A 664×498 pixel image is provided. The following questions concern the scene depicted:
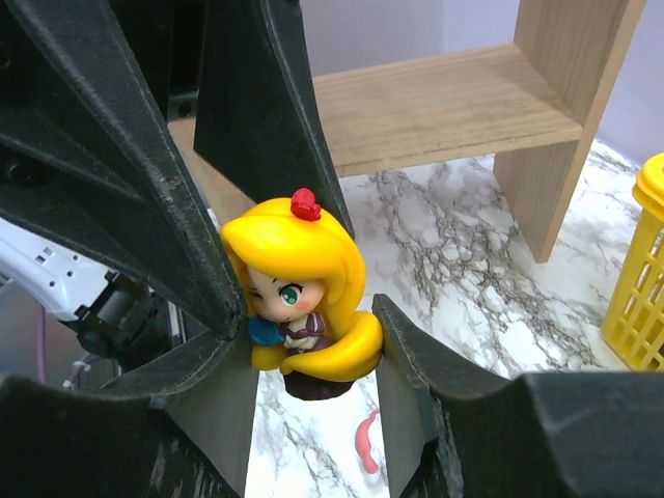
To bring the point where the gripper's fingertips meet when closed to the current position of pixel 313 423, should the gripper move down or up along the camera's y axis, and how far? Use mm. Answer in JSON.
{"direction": "down", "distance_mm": 177}

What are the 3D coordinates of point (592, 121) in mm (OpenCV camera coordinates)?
(247, -124, 385)

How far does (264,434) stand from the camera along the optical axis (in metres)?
0.465

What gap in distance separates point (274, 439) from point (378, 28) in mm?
642

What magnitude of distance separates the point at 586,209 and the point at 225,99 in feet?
2.033

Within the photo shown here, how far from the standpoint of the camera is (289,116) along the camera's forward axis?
0.397 feet

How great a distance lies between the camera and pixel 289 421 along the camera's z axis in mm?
470

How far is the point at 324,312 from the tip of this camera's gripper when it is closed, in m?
0.041

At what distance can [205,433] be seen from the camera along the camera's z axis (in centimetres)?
7.9

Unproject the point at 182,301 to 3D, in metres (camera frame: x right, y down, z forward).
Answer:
(-0.037, 0.012, 0.100)

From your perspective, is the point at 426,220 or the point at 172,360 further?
the point at 426,220

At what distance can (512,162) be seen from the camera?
59.4 cm

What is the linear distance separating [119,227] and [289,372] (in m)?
0.059

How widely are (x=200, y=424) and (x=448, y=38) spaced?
2.596 feet

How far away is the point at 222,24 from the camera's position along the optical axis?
0.405 ft

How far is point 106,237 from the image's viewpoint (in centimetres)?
10.7

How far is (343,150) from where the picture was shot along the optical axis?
42.7 centimetres

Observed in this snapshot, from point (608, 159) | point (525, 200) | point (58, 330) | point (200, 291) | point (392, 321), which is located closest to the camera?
point (200, 291)

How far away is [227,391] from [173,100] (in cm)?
10.9

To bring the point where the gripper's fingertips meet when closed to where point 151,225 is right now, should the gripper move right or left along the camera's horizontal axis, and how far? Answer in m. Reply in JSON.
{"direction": "left", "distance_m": 0.036}

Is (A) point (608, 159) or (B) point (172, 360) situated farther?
(A) point (608, 159)

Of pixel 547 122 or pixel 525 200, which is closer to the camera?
pixel 547 122

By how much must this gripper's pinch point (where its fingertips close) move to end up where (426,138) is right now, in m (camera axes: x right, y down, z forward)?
(0.101, -0.136, 0.270)

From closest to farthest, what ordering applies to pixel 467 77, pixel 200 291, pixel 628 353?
pixel 200 291 < pixel 628 353 < pixel 467 77

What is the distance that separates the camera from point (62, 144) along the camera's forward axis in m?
0.097

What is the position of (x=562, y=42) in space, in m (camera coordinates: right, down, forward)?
(0.229, -0.210, 0.404)

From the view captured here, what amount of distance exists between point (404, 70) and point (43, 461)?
1.810 ft
